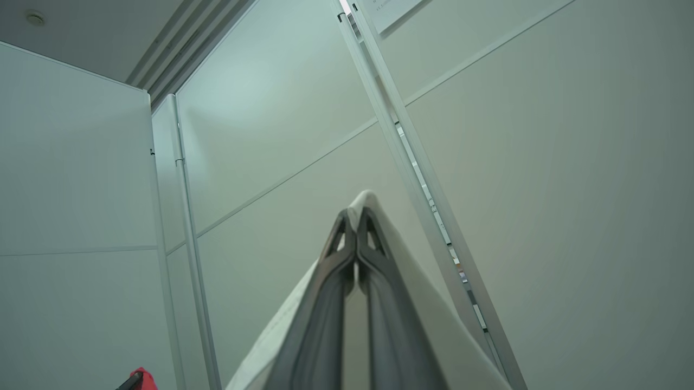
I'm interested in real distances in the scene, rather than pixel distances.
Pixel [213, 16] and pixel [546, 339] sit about 132.2 centimeters from each other.
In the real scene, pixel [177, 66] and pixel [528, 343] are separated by 145.0 centimeters, point to point.
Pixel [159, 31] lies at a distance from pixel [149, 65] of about 18.0 centimeters.
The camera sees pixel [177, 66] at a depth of 111.6 centimeters.
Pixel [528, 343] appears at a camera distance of 41.8 centimeters.
